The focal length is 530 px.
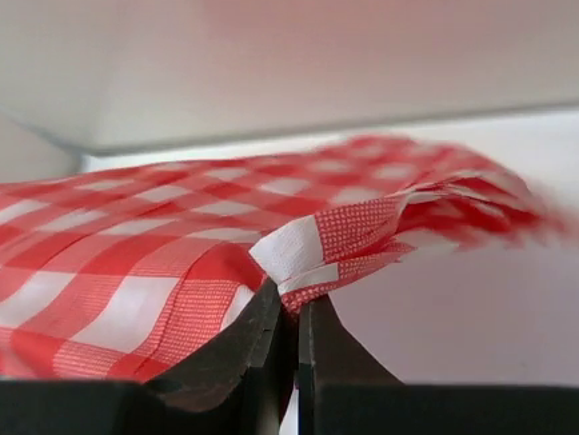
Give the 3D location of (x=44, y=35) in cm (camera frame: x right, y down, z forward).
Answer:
(-30.3, -22.6, 66.3)

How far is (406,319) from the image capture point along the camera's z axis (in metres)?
0.555

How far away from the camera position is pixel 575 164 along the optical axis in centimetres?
53.4

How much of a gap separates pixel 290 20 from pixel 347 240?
17.78 inches

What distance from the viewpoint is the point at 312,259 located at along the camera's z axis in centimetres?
13.0

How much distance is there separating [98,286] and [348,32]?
0.417 meters

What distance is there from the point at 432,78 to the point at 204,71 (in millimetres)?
280

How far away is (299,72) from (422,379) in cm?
37.0

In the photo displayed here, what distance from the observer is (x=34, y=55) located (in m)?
0.716

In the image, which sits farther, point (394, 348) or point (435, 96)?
point (435, 96)

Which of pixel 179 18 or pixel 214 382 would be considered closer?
pixel 214 382

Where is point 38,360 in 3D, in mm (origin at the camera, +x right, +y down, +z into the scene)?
(-86, 49, 183)

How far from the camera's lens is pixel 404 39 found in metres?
0.526

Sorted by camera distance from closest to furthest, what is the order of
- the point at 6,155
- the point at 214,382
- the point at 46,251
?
the point at 214,382 → the point at 46,251 → the point at 6,155

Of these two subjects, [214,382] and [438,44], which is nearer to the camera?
[214,382]

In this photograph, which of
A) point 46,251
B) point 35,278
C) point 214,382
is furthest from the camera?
point 46,251

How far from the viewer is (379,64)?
1.878ft

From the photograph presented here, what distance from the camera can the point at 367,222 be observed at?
0.468 feet

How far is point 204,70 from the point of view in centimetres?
66.1

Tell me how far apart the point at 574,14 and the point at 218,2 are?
0.337 metres

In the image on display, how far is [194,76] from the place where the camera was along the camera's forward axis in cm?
68.1

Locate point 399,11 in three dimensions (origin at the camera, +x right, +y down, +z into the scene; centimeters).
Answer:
(10.4, -19.5, 49.1)

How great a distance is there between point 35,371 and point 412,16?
17.53 inches
